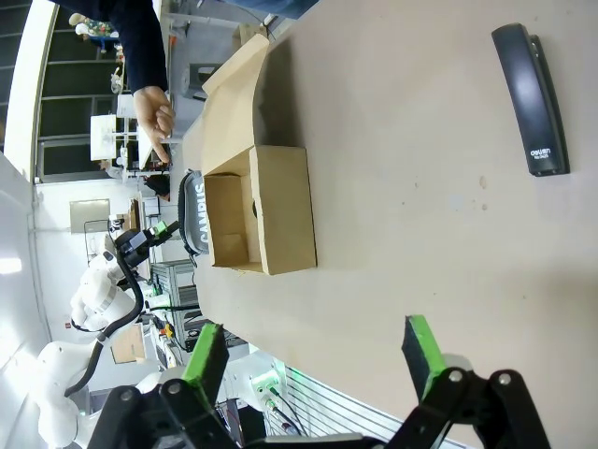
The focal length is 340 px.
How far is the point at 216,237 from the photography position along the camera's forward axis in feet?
2.182

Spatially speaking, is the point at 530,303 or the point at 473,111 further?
the point at 473,111

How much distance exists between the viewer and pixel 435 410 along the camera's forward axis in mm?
77

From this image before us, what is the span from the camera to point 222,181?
0.672 meters

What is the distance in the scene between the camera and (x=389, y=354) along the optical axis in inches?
15.39

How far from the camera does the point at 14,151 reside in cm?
395.1

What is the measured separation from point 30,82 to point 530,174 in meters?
6.579

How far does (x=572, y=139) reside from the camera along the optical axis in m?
0.196

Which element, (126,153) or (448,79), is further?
(126,153)

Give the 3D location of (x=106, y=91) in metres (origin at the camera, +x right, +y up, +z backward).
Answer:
(-3.464, 2.484, -4.955)

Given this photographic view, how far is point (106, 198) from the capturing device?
5.167 m

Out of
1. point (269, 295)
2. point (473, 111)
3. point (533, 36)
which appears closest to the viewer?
point (533, 36)

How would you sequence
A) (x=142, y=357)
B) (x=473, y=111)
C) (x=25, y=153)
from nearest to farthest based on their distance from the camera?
(x=473, y=111), (x=142, y=357), (x=25, y=153)

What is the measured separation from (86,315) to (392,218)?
7.095 feet

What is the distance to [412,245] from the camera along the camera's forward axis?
0.351m

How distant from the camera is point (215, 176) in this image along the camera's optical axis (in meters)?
0.663

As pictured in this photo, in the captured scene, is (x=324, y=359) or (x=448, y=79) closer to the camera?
(x=448, y=79)

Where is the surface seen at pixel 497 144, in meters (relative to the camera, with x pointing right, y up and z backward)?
(0.175, 0.076, -0.256)

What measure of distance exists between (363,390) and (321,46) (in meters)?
0.497

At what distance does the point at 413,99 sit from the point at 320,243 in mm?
246

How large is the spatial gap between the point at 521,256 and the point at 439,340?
0.432 ft

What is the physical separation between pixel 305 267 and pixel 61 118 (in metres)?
6.145

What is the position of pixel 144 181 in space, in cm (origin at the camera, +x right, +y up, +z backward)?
(-232.7, 73.8, -462.8)
